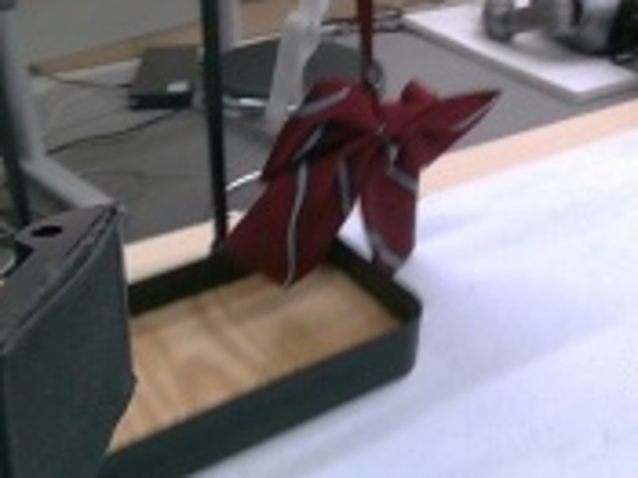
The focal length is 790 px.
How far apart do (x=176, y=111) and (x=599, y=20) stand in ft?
4.23

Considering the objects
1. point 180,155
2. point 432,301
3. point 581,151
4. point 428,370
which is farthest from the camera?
point 180,155

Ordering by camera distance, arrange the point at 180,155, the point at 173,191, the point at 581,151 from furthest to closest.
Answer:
the point at 180,155 > the point at 173,191 > the point at 581,151

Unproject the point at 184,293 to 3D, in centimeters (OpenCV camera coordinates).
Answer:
(-6.6, 2.7, 39.1)

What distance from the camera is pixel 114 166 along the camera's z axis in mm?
1967

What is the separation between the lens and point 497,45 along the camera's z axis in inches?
100.48

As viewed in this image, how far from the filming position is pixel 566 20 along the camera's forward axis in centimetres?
240.2

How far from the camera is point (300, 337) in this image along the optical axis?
368 mm

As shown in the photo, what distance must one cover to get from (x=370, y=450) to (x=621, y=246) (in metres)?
0.21

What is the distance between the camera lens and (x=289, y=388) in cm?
31.9

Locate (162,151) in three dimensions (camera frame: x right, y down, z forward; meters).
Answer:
(-0.402, -0.226, 2.027)

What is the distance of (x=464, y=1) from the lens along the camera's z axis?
9.947 feet

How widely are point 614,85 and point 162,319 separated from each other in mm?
2132

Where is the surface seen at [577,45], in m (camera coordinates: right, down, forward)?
(0.807, -0.603, 2.454)

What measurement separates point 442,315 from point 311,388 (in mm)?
97

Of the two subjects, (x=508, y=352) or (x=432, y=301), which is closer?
(x=508, y=352)

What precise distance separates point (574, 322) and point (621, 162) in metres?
0.19

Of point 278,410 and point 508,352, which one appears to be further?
point 508,352

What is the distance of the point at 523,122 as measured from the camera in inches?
83.28

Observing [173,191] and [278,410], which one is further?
[173,191]

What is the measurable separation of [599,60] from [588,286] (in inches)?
86.42

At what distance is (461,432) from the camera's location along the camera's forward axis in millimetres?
329

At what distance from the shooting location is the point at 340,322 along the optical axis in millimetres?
376
